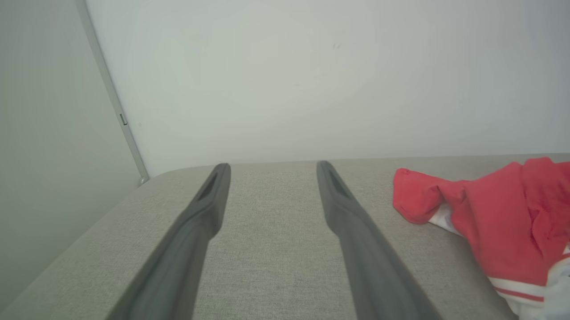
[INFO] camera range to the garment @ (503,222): 20.1 centimeters
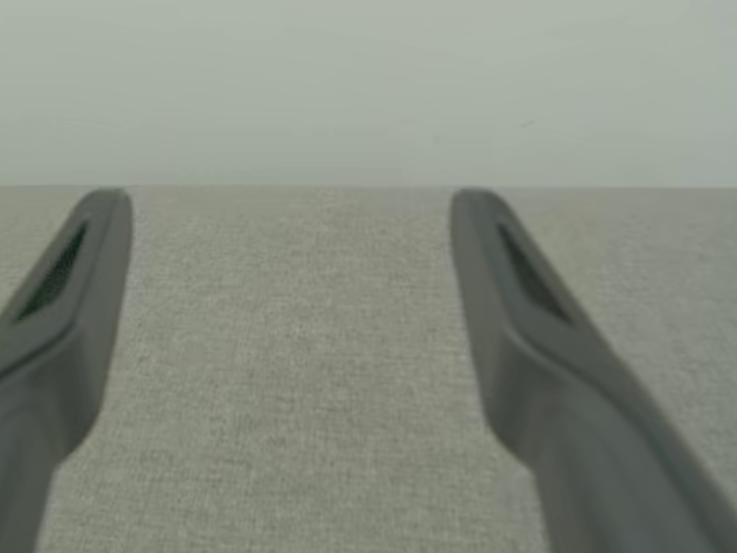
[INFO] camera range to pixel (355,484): 28.9 centimeters
